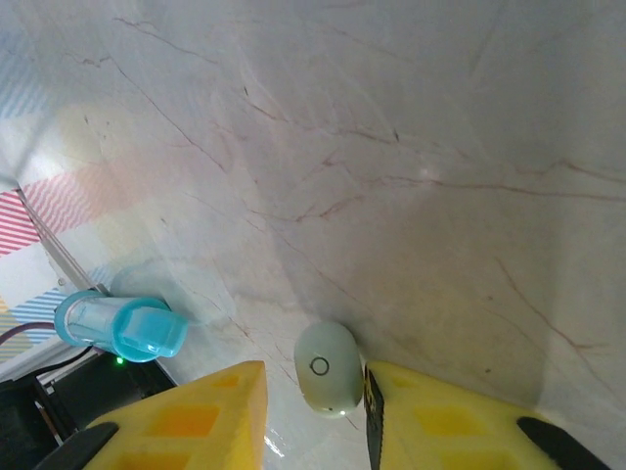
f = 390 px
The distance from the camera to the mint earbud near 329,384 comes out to 9 centimetres.
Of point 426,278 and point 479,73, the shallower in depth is point 479,73.
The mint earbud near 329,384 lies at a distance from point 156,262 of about 13 centimetres.
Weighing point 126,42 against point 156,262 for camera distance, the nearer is point 126,42.
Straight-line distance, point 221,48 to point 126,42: 5 centimetres.
